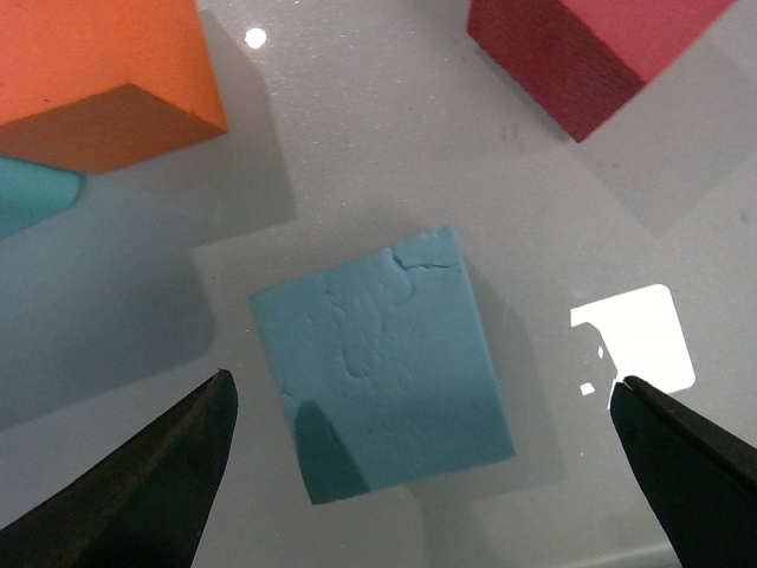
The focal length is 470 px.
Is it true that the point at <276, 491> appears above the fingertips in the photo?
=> no
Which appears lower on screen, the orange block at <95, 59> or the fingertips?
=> the fingertips
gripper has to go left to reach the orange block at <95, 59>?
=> yes
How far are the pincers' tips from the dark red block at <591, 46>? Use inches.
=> around 3.8 inches
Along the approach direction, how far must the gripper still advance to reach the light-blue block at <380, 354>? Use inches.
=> around 0.8 inches
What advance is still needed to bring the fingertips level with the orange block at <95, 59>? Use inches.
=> around 2.7 inches
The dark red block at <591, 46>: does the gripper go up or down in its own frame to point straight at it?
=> up
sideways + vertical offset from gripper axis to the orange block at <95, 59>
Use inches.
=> 3.5 inches to the left / 2.4 inches up
